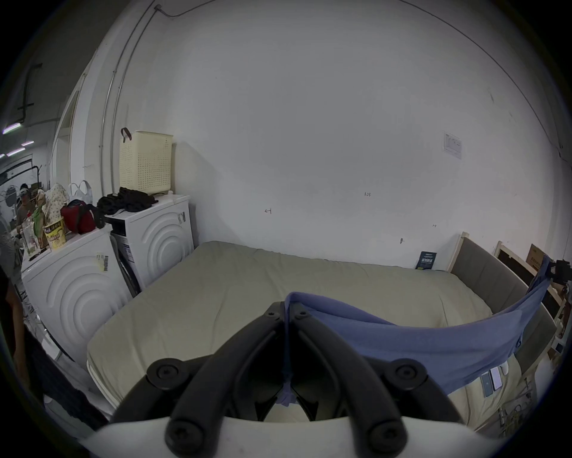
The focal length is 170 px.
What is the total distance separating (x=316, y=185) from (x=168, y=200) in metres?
0.998

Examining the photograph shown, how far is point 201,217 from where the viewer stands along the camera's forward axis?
1.284 metres

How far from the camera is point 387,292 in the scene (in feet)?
2.576

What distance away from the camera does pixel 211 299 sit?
0.667 metres

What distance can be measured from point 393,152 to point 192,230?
166.3 centimetres

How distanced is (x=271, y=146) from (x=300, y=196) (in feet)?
1.242

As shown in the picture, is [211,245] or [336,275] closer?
[336,275]

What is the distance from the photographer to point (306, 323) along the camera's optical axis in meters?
0.081

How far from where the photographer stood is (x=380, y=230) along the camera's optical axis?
1057 mm

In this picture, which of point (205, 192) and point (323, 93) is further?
point (205, 192)

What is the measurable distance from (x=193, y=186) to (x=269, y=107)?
2.739 ft

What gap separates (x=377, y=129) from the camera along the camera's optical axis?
33.54 inches

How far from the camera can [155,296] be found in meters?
0.598

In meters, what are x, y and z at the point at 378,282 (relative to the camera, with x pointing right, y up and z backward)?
(0.550, -0.313, -0.878)

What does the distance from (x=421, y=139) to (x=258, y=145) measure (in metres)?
1.125

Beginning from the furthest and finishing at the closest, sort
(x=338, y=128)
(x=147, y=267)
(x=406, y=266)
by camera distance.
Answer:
(x=406, y=266) > (x=338, y=128) > (x=147, y=267)

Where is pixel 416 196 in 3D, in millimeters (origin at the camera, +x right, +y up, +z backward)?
(895, 228, -931)

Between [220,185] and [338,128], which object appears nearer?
[338,128]

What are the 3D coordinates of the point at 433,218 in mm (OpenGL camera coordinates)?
(1093, 81, -942)

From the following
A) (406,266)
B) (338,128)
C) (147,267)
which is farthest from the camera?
(406,266)

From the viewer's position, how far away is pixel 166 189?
3.623ft

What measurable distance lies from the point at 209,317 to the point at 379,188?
1.171m

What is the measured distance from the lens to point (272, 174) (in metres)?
1.076
